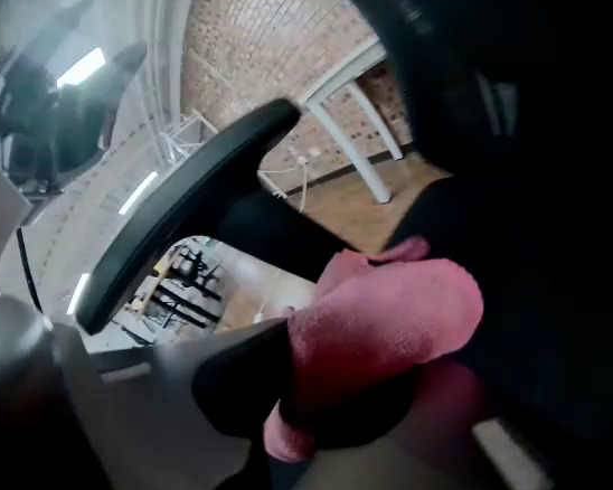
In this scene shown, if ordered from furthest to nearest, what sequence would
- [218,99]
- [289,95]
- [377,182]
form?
[218,99]
[289,95]
[377,182]

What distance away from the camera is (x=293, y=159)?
1812mm

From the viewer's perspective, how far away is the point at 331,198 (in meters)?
1.491

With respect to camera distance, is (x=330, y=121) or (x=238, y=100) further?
(x=238, y=100)

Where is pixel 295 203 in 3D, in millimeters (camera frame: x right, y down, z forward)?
(-139, -548, 2149)

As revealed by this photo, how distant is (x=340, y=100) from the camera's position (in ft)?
3.219

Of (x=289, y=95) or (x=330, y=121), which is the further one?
(x=289, y=95)

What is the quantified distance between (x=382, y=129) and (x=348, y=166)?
1.816ft

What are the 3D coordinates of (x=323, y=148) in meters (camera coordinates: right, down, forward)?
(0.167, -0.929, 1.467)

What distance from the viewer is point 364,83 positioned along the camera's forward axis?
0.789 metres

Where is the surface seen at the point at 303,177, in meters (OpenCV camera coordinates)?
(-0.035, -0.846, 2.004)

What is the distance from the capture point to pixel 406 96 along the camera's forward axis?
134 millimetres

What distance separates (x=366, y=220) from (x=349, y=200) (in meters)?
0.333

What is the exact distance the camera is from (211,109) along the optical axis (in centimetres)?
160.8

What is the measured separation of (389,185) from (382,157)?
387 millimetres

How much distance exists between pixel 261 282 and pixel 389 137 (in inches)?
61.38

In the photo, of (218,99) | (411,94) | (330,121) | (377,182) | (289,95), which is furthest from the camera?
(218,99)

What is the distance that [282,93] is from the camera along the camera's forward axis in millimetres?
1122

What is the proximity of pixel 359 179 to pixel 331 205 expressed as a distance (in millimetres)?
332

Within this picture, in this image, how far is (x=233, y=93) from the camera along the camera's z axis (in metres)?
1.291

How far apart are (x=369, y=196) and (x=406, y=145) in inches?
19.57

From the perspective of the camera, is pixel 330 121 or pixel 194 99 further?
pixel 194 99

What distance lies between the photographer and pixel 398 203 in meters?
0.881
